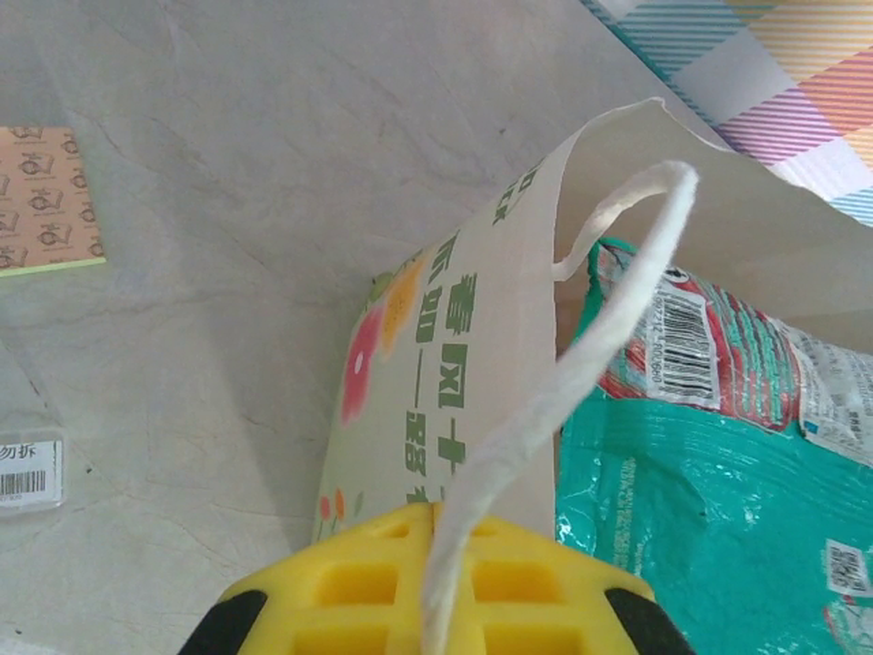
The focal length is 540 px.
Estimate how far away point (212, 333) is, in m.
0.330
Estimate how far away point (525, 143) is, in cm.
46.9
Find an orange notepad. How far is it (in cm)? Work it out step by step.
Pixel: (49, 231)
Endpoints: (52, 127), (52, 268)
Size in the image = 268 - 127 = 141 px
Real size ≈ 8.0 cm
Distance from the camera = focal length × real size / size in the image = 540 × 8.0 / 141 = 30.6 cm
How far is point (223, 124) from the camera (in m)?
0.350
